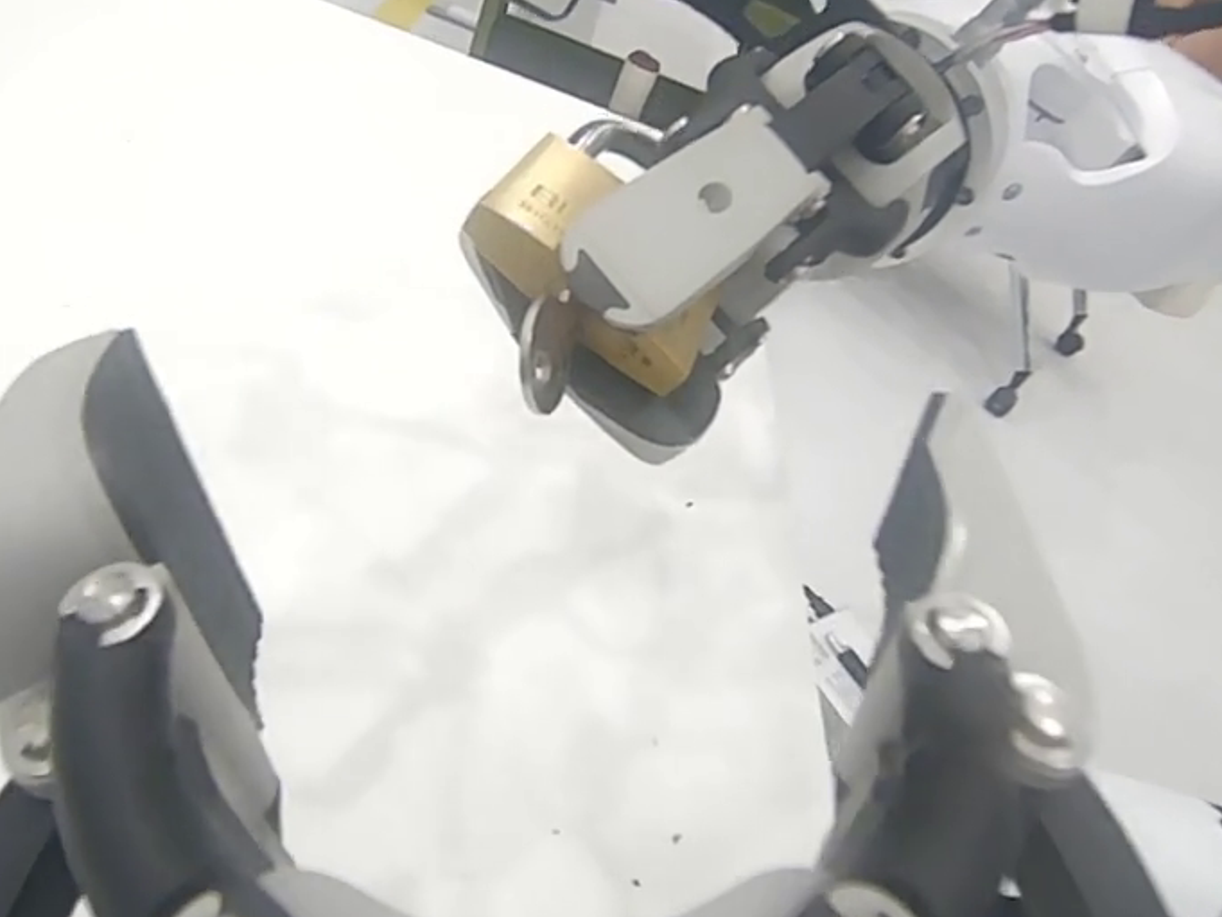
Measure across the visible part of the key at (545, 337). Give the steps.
Real span ≈ 2.0 cm
Edges: (540, 413), (549, 297)
Span in pixels = √((549 − 540)² + (413 − 297)²) = 116 px
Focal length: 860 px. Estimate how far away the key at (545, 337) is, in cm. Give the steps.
Depth = focal length × real span / span in pixels = 860 × 2.0 / 116 = 14.8 cm
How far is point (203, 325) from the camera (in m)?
0.360
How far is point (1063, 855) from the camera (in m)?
0.078
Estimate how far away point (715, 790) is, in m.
0.291
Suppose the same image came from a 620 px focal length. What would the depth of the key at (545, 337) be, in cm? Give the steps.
Depth = focal length × real span / span in pixels = 620 × 2.0 / 116 = 10.7 cm
